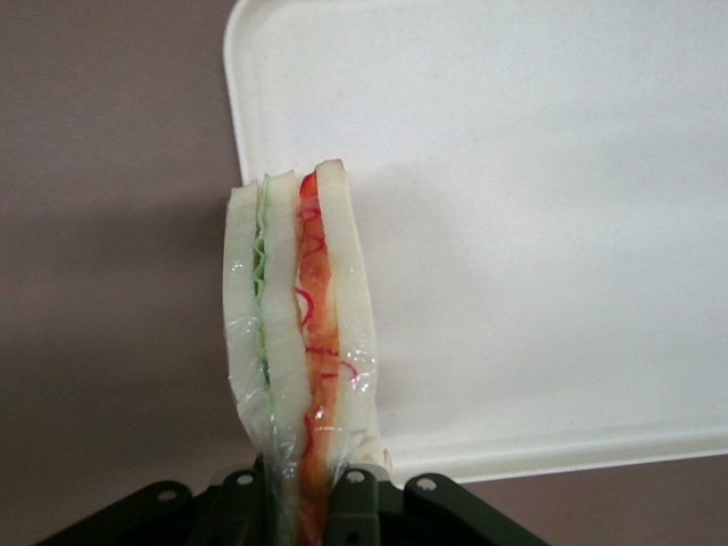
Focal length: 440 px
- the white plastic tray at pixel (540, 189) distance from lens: 23 cm.
